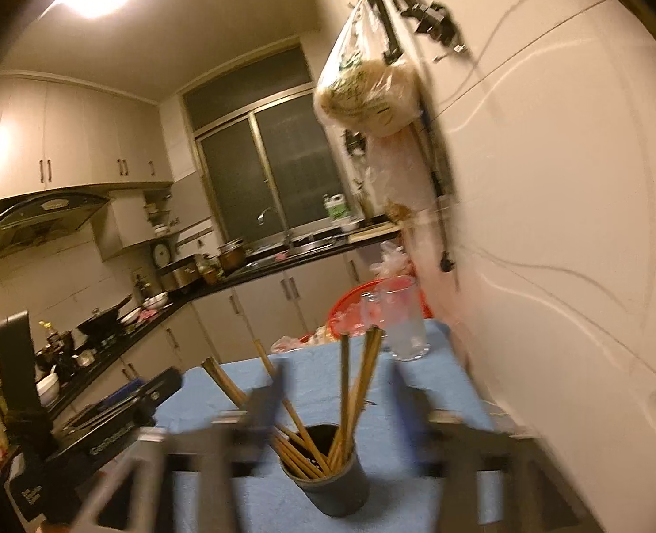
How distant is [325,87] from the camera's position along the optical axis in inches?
20.23

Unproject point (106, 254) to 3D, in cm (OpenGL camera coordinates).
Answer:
(-155.7, 13.3, -144.5)

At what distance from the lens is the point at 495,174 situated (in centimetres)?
33.6

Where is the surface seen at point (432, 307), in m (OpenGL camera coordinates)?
(0.443, -0.167, -1.078)

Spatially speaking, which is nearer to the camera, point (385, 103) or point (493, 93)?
point (493, 93)

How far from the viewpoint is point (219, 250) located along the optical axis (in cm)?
215.4

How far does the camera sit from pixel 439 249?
789 mm

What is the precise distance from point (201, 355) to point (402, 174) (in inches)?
64.45

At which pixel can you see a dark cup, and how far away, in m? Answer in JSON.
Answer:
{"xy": [334, 484], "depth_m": 0.196}

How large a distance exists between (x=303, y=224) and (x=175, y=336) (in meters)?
1.278

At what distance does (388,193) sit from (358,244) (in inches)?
32.40

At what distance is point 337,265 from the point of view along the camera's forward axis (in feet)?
5.096

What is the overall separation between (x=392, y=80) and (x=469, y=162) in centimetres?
23.0

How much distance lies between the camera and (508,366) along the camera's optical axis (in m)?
0.420

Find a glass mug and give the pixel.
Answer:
(402, 323)

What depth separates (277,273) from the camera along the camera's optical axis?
1.597 m

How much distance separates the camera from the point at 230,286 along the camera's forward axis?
1.641 meters

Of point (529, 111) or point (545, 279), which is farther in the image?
point (545, 279)
